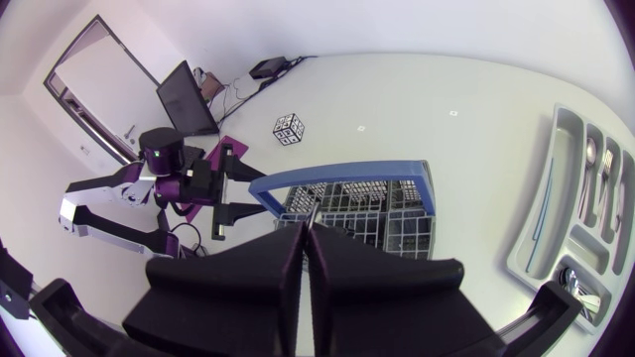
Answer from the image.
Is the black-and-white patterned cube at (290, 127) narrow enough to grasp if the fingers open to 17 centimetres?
Yes.
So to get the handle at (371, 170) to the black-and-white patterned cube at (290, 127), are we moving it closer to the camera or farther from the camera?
farther
